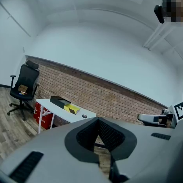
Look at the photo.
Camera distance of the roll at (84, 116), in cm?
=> 77.0 cm
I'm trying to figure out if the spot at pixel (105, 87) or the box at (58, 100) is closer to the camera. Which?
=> the box at (58, 100)
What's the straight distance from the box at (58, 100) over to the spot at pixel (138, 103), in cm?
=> 152.0 cm
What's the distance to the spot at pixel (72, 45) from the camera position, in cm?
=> 113.9 cm
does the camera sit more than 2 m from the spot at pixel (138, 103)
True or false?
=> false
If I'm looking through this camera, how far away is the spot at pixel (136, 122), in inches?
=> 40.7 in
